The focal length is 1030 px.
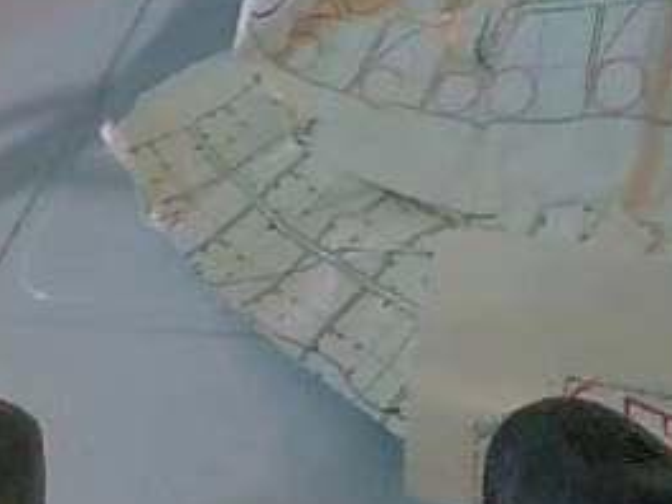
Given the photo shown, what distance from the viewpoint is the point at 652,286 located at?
5.28 inches

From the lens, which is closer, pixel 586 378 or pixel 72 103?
pixel 586 378

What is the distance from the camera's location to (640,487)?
0.079 meters

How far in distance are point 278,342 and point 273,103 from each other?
0.050m

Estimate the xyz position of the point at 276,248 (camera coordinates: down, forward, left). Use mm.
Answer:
(0, 164, 10)

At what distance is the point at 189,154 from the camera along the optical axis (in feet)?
0.594

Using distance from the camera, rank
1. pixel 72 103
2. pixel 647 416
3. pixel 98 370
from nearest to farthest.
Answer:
1. pixel 647 416
2. pixel 98 370
3. pixel 72 103

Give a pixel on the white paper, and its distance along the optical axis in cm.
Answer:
(635, 98), 15.3 cm

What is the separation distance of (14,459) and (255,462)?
0.198ft

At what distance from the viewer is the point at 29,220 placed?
7.45 inches

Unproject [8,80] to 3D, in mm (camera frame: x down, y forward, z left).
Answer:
(-37, 217, 70)

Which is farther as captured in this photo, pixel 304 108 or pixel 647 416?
pixel 304 108

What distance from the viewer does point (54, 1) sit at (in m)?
0.230

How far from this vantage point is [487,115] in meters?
0.164

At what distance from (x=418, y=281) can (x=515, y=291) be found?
18 millimetres

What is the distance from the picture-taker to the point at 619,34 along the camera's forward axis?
161mm

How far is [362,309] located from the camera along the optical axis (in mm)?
151

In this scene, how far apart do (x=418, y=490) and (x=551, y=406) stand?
0.122 feet
